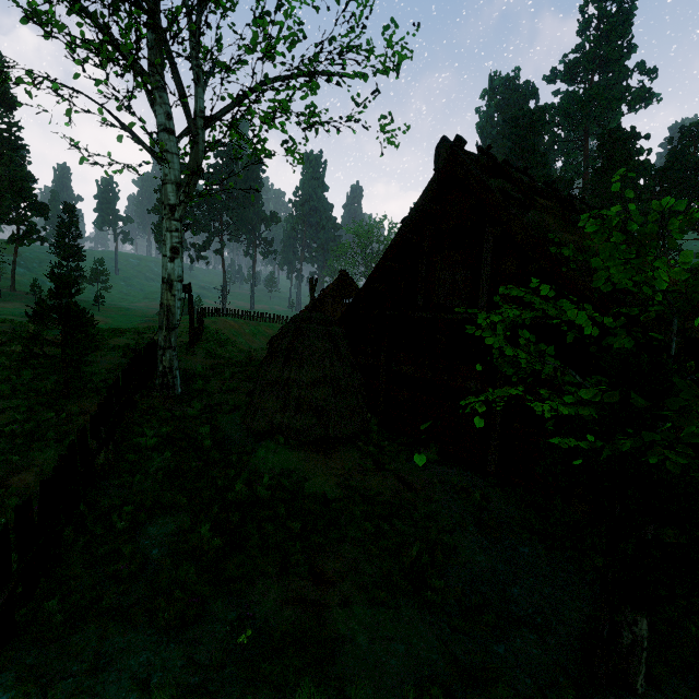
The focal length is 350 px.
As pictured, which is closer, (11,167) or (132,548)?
(132,548)

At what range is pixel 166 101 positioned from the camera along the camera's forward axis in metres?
10.1

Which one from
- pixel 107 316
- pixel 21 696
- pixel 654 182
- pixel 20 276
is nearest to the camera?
pixel 21 696

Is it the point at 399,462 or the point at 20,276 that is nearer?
the point at 399,462

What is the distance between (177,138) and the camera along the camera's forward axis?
1068 cm

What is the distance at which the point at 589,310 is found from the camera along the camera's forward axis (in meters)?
3.30

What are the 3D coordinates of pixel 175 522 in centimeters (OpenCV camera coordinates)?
(-296, 294, 593)

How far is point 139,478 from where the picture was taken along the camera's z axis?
22.4ft

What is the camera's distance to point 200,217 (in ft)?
253

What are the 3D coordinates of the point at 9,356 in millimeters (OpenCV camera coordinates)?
(-13917, 290, 14297)

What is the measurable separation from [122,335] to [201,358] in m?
9.72

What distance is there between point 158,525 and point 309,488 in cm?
264

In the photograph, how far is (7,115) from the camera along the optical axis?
4866 centimetres

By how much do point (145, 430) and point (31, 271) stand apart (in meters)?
97.3

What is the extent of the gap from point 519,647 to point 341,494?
3452mm

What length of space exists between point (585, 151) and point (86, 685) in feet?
291

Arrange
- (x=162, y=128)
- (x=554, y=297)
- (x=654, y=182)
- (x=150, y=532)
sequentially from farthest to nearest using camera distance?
1. (x=654, y=182)
2. (x=162, y=128)
3. (x=554, y=297)
4. (x=150, y=532)

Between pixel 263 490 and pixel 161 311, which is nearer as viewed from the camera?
pixel 263 490

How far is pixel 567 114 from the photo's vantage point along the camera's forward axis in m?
63.7

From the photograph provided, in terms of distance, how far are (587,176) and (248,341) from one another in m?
69.7

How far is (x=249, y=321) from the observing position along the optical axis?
4559 centimetres

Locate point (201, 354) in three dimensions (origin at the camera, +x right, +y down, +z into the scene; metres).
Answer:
(-8.09, 0.27, 19.09)

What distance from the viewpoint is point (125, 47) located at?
8.34 m
